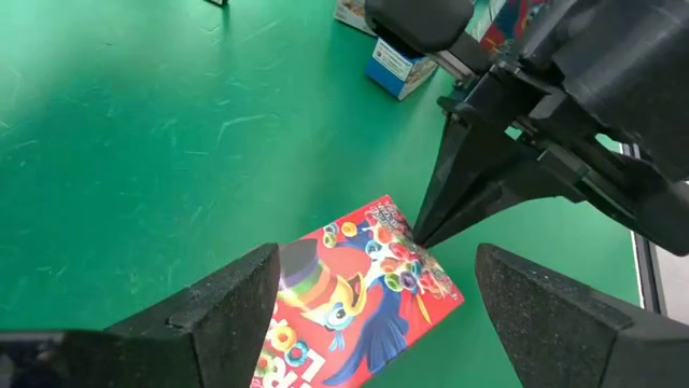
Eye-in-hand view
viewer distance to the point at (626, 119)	11 cm
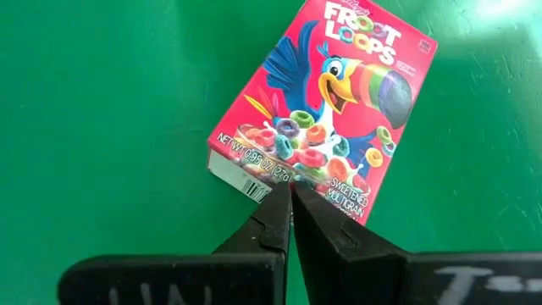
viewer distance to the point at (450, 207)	15 cm
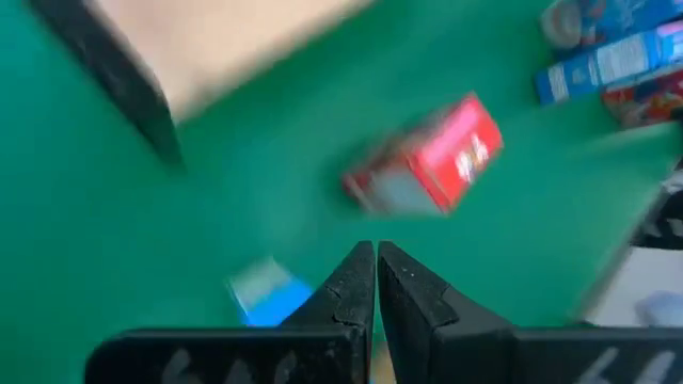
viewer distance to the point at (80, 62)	24 cm
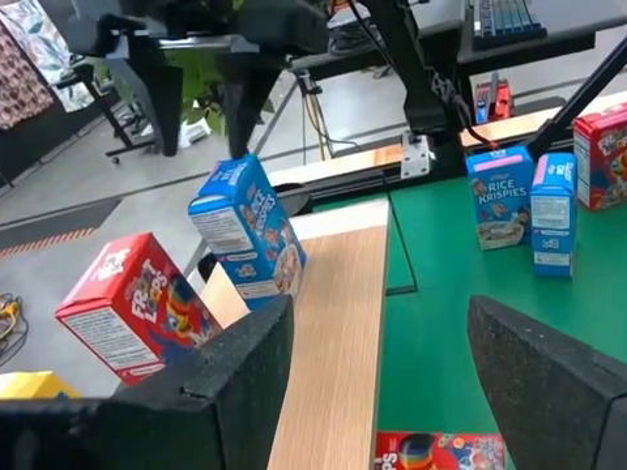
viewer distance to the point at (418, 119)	64 cm
